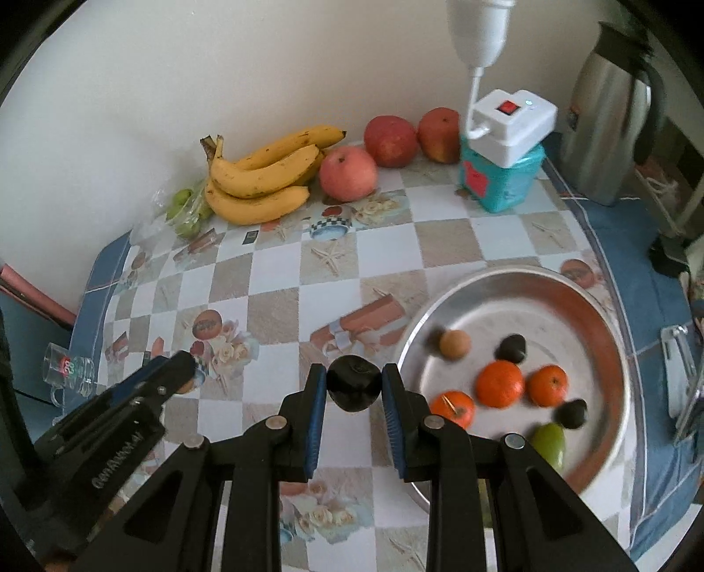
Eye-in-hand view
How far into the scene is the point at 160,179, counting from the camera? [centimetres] 40.5 centimetres
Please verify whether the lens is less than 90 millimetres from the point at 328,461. No
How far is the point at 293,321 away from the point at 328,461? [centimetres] 14.6 centimetres
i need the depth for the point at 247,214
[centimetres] 33.9 centimetres
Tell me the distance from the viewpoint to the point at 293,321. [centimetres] 28.0 centimetres
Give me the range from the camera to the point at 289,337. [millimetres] 275 millimetres
